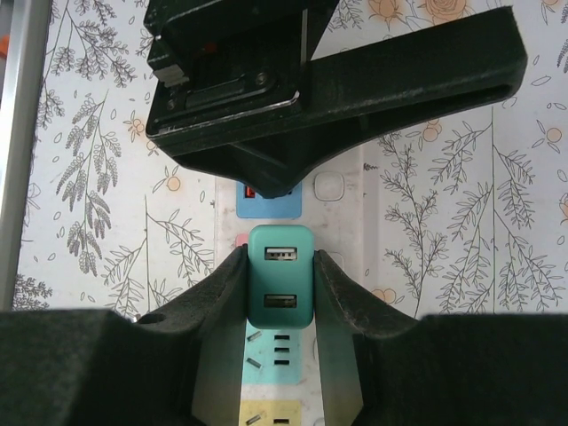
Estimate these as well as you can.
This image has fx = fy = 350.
Depth to the teal plug at column 281, row 288, please. (in millimeters) A rough figure will do. Answer in a sentence.
Answer: Looking through the camera, the teal plug at column 281, row 288 is about 132 millimetres away.
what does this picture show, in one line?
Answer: A gripper's dark fingers holding a small teal block with slots above a board of coloured blocks on a botanical-print surface.
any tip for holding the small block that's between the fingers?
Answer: Grip its sides, keep the slots clear.
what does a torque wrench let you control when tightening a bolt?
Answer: How much torque is applied.
How far back from the lens is the blue end socket at column 269, row 203 (millimeters)? A rough figure will do. Answer in a sentence.
Answer: The distance between the camera and the blue end socket at column 269, row 203 comes out to 181 millimetres.
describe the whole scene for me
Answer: Two dark gripper fingers come in from the bottom of the frame and close on a small teal block with slots in its end. Behind it is a pale board with coloured blocks, including blue, teal and yellow ones, on a white surface printed with leafy branches and orange flowers. A black mechanical part sticks into view at the top, and a grey metallic edge runs down the left side.
